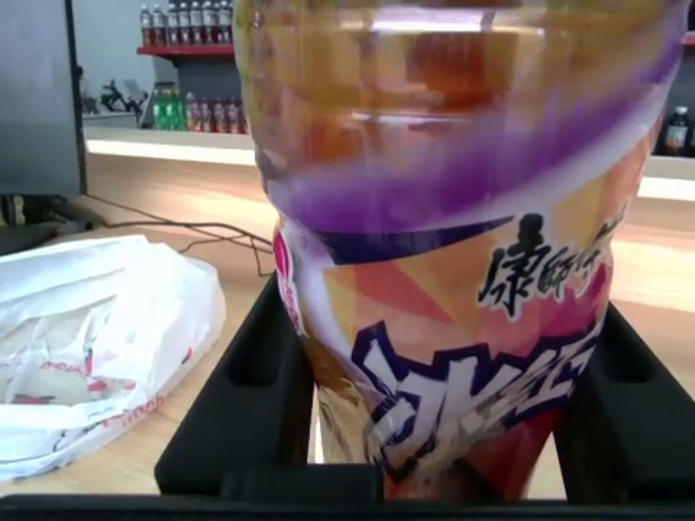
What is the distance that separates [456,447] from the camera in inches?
3.17

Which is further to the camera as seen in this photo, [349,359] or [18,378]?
[18,378]

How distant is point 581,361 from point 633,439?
15 millimetres

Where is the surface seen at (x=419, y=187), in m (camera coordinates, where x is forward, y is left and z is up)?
(0.058, -0.009, 0.009)

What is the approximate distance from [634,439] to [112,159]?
3.118 ft

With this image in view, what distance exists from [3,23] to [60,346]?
1.627 ft

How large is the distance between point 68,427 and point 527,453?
0.36 metres

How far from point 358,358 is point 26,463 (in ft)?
1.29

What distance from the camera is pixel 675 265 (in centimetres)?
53.1

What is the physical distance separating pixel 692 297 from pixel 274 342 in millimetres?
615

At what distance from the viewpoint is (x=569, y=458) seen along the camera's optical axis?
0.277 ft

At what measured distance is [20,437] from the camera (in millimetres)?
361

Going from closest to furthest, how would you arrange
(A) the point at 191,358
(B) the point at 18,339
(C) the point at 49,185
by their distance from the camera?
(A) the point at 191,358 → (B) the point at 18,339 → (C) the point at 49,185

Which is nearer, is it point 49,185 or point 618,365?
point 618,365

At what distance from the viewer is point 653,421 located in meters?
0.07

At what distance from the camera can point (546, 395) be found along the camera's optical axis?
0.08m

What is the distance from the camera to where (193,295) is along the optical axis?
0.48 meters

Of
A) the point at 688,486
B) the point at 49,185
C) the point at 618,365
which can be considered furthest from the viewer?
the point at 49,185

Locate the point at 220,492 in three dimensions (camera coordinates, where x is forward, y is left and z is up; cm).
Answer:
(6.5, 1.7, -3.1)

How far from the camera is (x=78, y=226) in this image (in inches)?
36.10

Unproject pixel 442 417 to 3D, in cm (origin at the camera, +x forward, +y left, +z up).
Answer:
(7.7, -1.6, -2.6)

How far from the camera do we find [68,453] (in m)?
0.37
